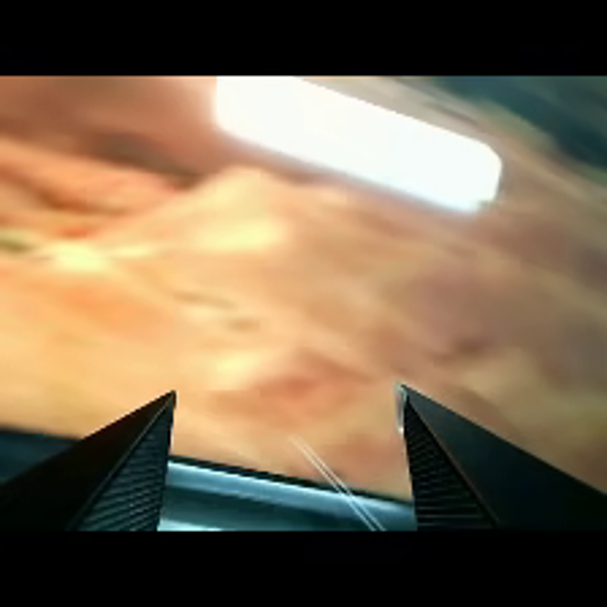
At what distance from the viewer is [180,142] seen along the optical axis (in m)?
0.31

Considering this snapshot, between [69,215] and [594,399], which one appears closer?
[69,215]

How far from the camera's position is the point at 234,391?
33.9cm

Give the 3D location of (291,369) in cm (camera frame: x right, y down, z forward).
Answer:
(0.4, 3.0, 34.7)

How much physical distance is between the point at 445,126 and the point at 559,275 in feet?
0.38

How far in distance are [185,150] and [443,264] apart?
153mm

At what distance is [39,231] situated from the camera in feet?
0.97

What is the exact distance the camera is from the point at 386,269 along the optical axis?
1.143 ft

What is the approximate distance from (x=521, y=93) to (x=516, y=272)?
9.9cm

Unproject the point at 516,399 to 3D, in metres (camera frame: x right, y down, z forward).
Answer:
(0.141, 0.052, 0.395)

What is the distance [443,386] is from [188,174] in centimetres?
18.7

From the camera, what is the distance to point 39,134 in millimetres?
289

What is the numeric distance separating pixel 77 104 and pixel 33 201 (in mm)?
48

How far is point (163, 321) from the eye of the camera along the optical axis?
1.052 feet

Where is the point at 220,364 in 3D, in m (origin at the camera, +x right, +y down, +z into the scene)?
(-0.032, 0.026, 0.334)

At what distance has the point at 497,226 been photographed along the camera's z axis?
36.6cm

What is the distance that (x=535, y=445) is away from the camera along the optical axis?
40.6 centimetres

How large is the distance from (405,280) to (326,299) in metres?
0.05

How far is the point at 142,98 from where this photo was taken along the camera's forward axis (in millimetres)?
299
